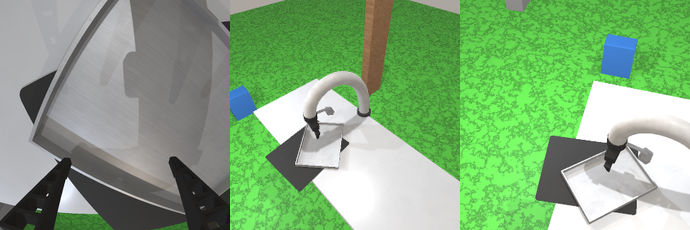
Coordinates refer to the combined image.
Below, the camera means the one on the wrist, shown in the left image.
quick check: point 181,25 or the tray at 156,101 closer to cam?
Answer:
The nearer one is point 181,25.
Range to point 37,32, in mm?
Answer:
Approximately 134mm.
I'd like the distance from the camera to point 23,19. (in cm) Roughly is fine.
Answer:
About 13cm.
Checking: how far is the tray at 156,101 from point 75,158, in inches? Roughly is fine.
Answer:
~5in
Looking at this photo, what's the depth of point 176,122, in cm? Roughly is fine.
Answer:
Roughly 16cm from the viewpoint.
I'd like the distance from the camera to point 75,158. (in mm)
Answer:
Its depth is about 190mm.
